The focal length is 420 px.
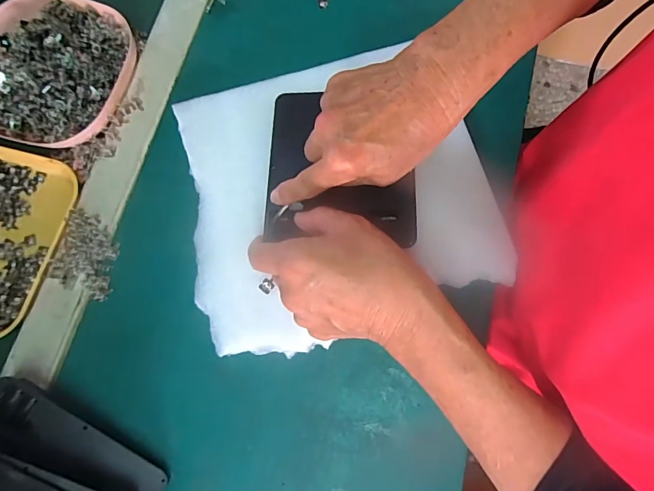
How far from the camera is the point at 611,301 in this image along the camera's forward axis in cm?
19.7

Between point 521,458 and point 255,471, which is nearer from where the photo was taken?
point 521,458

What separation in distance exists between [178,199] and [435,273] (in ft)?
0.688

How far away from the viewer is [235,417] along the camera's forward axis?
12.26 inches

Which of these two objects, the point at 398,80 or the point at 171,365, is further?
the point at 171,365

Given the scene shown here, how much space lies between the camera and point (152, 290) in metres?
0.336

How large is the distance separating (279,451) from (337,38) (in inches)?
13.54

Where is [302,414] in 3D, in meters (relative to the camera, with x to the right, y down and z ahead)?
(-0.016, 0.119, 0.311)

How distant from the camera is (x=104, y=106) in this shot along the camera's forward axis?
36.4 cm

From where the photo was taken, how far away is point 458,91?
0.243 m

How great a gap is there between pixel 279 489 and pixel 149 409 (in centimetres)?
10.6

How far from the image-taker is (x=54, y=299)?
34.1cm

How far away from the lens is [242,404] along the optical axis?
312 mm

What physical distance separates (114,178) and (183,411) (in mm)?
193

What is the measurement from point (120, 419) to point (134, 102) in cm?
25.1

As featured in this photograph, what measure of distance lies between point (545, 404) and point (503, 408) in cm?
3.0

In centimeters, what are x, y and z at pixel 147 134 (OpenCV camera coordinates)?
(-14.9, -9.4, 36.6)

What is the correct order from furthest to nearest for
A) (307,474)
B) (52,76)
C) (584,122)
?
(52,76) → (307,474) → (584,122)

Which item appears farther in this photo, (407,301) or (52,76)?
(52,76)

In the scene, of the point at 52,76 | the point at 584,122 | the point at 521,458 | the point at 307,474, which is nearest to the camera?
the point at 521,458

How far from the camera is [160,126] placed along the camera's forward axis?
367mm

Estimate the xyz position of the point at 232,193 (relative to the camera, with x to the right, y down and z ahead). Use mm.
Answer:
(-72, -41, 335)

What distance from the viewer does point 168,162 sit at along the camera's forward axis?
0.357 metres
